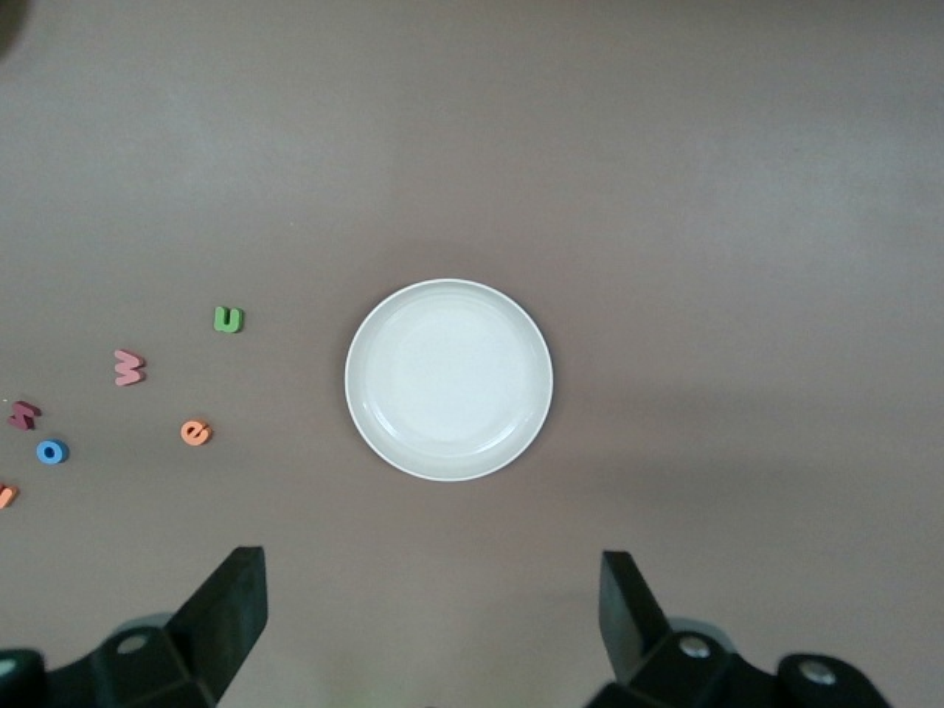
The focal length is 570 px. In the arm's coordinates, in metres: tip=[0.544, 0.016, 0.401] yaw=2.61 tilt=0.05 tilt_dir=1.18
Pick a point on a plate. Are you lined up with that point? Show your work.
Plate: pixel (447, 372)
Spot straight below the gripper: (457, 351)
Error right in the image ≈ -0.011 m
Error up in the image ≈ -0.020 m
Image right, in the arm's axes = (cos(yaw), sin(yaw)) = (cos(2.61), sin(2.61)) = (-0.862, 0.507)
Image up, in the arm's axes = (-sin(yaw), cos(yaw)) = (-0.507, -0.862)
Move = error right · image right + error up · image up = -0.011 · (-0.862, 0.507) + (-0.020) · (-0.507, -0.862) = (0.020, 0.012) m
New position = tip + move = (0.544, 0.016) + (0.020, 0.012) = (0.564, 0.028) m
Length of the move = √(0.020² + 0.012²) = 0.023 m
Lined up (within 0.02 m)? 0.023 ≥ 0.02, so no
